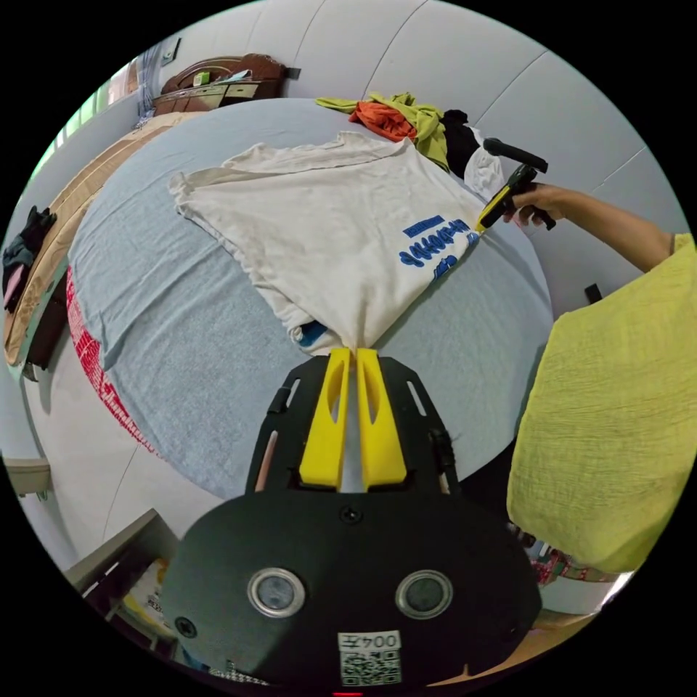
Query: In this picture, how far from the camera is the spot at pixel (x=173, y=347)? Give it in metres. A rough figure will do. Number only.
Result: 0.15
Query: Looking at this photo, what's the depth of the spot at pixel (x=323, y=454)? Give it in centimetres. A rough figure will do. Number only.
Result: 7
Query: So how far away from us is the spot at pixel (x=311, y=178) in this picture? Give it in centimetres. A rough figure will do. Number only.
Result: 24
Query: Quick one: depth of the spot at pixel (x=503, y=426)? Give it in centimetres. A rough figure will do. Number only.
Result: 25
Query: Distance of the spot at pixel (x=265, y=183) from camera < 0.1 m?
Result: no
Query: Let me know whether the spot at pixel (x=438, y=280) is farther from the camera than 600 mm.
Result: no
